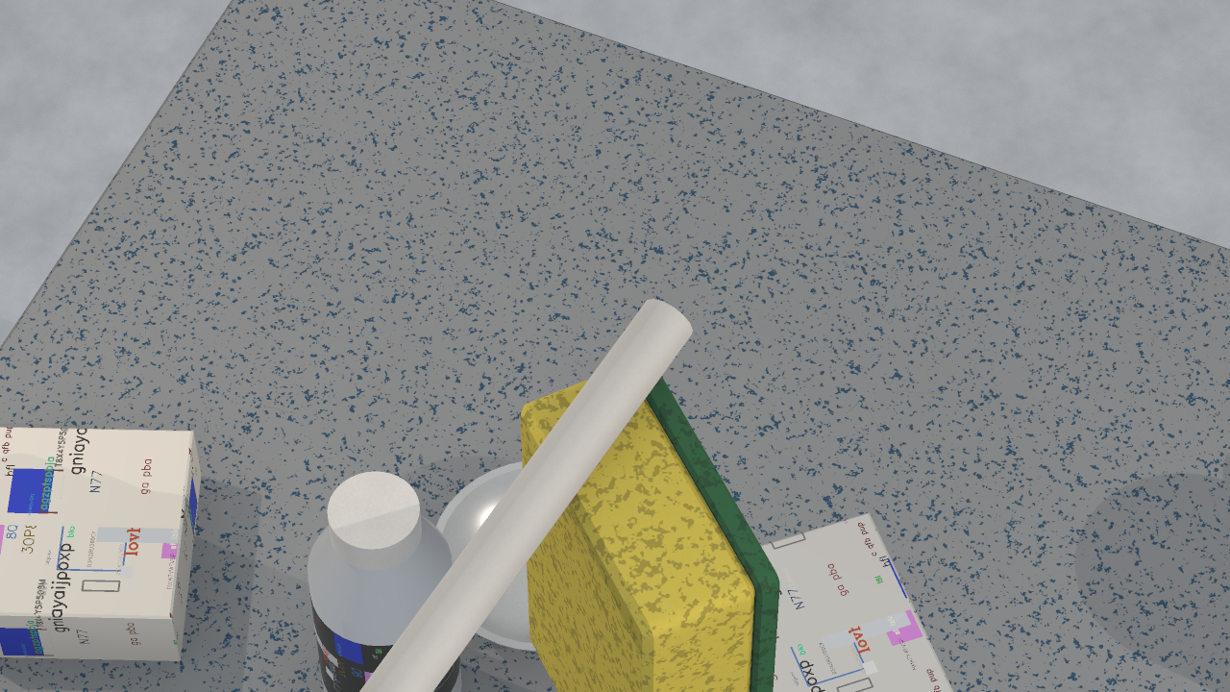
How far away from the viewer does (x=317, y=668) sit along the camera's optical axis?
50.11 inches

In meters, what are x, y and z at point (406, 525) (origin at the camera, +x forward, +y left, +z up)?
(1.174, 0.067, -0.058)

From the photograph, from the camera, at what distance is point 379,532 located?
46.15 inches

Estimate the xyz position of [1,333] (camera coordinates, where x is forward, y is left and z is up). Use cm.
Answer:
(251.1, 42.4, 0.9)

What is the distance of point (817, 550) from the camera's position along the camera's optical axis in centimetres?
107.3

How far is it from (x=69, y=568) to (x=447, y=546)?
144 mm

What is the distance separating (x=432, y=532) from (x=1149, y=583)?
26.7 centimetres

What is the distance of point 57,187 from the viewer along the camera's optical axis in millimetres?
2584

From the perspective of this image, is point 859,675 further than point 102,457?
No

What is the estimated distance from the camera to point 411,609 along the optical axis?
1191 millimetres

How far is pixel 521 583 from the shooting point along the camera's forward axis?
128.8cm

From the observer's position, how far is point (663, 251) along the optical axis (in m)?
1.378

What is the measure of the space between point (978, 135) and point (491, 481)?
136.0 cm

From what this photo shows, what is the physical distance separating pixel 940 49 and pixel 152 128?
1314 millimetres

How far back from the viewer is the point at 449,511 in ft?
4.224

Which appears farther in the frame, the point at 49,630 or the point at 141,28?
the point at 141,28
